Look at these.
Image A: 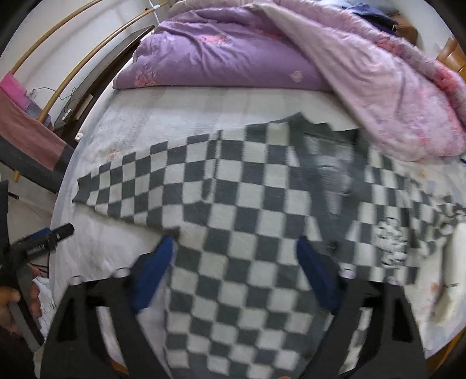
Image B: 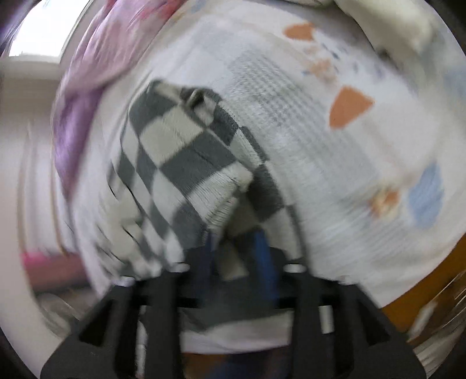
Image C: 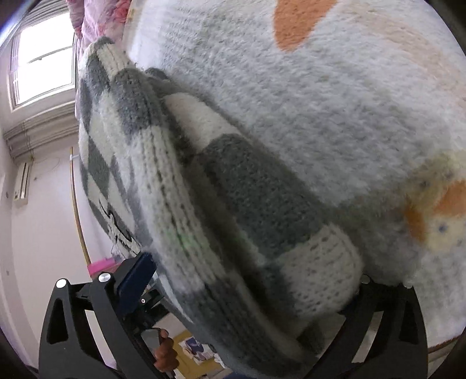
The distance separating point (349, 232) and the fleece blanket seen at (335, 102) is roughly seven centimetres.
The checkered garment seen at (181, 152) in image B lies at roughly fifteen centimetres from the camera.
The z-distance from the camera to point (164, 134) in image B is fifteen centimetres.
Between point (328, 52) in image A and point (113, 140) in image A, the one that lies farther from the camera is point (113, 140) in image A.
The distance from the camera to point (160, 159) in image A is forty centimetres.
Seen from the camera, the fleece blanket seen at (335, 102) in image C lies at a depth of seven centimetres.
